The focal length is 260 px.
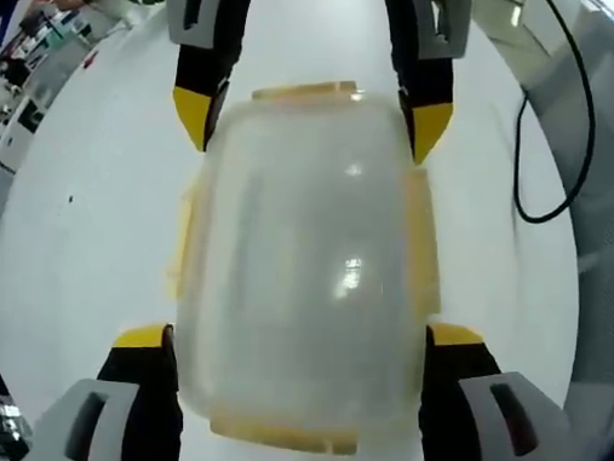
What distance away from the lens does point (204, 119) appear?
0.118m

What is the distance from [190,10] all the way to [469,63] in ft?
0.976

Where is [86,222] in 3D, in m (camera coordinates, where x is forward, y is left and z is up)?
(0.228, 0.267, 0.003)

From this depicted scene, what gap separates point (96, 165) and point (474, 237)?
0.433 m

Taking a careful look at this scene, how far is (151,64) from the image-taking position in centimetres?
31.7

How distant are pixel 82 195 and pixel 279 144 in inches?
11.32

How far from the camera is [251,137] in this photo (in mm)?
186

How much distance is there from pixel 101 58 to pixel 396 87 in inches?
32.31

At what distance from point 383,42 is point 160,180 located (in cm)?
29.5

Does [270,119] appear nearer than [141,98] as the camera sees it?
Yes

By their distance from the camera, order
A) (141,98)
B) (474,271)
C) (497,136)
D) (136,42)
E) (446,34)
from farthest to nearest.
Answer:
(136,42), (141,98), (497,136), (474,271), (446,34)

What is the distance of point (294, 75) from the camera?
0.236 meters

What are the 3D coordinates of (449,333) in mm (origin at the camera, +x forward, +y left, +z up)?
(89, -59, -44)

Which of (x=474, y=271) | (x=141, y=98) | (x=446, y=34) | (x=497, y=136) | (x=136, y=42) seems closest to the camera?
(x=446, y=34)

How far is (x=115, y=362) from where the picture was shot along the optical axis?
0.063 metres

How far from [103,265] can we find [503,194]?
37.8 centimetres

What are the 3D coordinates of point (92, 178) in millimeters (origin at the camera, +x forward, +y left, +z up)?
(250, 287, 62)

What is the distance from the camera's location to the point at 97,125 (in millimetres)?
293

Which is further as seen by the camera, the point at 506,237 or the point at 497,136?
the point at 497,136

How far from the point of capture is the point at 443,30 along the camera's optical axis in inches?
2.77

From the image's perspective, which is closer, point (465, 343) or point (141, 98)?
point (465, 343)

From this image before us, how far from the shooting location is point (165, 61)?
309 mm

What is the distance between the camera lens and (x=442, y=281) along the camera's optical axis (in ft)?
0.507
